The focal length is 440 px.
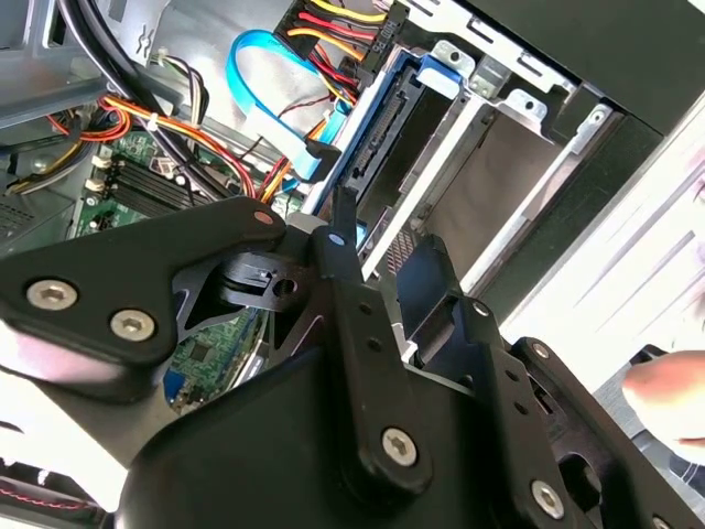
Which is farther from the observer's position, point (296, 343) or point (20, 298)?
point (296, 343)

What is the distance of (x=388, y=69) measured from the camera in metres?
0.175

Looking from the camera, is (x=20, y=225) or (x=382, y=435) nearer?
(x=382, y=435)

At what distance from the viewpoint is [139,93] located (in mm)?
229

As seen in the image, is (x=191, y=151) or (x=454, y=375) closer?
(x=454, y=375)

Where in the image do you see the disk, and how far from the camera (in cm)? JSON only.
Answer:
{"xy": [380, 143], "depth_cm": 18.5}

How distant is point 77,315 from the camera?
2.46 inches

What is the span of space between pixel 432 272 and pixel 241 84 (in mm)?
94

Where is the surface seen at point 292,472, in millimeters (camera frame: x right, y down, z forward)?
(-8, 29, 60)

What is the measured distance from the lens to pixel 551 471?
0.074 m

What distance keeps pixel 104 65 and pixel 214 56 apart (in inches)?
4.40

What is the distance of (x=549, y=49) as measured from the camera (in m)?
0.148

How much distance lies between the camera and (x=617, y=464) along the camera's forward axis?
90mm

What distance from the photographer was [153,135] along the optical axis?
9.73 inches

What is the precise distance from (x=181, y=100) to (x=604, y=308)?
0.406 metres

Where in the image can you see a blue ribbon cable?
[241, 86]

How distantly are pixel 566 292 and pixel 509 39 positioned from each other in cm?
30.7

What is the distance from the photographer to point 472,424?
0.277 ft

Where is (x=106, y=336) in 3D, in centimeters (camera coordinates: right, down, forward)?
(-3.5, 1.1, 6.2)
